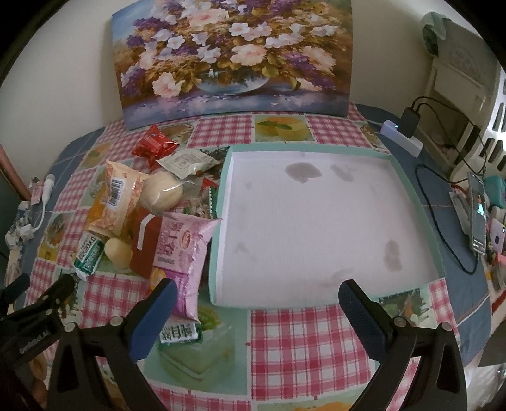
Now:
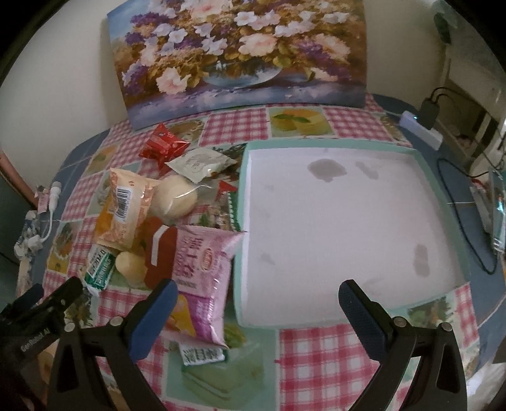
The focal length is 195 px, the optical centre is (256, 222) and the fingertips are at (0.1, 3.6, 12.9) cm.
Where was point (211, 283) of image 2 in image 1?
[188, 260]
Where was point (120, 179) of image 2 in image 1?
[114, 171]
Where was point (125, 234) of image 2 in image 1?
[115, 221]
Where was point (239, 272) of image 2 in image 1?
[215, 257]
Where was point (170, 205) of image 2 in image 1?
[158, 197]
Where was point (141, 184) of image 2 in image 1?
[133, 176]
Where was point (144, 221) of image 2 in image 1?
[133, 211]
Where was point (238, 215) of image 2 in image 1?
[217, 207]
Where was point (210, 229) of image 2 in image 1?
[191, 216]
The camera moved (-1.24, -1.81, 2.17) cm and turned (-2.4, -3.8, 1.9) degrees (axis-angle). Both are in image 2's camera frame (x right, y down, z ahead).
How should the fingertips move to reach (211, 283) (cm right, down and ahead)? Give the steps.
Match in image 1: (188, 260)
Lens distortion: small
Corrected for the turn = (188, 260) rotated by (2.4, 3.8, -1.9) degrees = (204, 253)
Parallax in y = 253 - 283 = -30 px
Pixels from centre = 253 - 222 = 31 px
Depth = (focal length · move down - pixels from centre · move ahead) / parallax = (195 · (-1.81) - 31 · 2.17) / (-30) = (-352.95 - 67.27) / (-30) = -420.22 / (-30) = 14.0 cm
Right of the camera ≈ -3.4 cm
Down from the camera ≈ 4.6 cm
From the fingertips = (right, down, depth) - fingertips = (-3.4, 4.6, 14.0) - (0.1, 3.6, 12.9) = (-3.5, 1.0, 1.1) cm
Is that point where the fingertips would close? maybe
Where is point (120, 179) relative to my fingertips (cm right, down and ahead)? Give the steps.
Match in image 1: (114, 171)
Lens distortion: too large to triangulate
Depth ≈ 17.0 cm
Right of the camera ≈ -14.8 cm
Down from the camera ≈ -4.7 cm
From the fingertips = (right, down, depth) - fingertips = (-14.8, -4.7, 17.0) - (0.1, 3.6, 12.9) = (-14.9, -8.3, 4.1) cm
Is that point where the fingertips would close? no
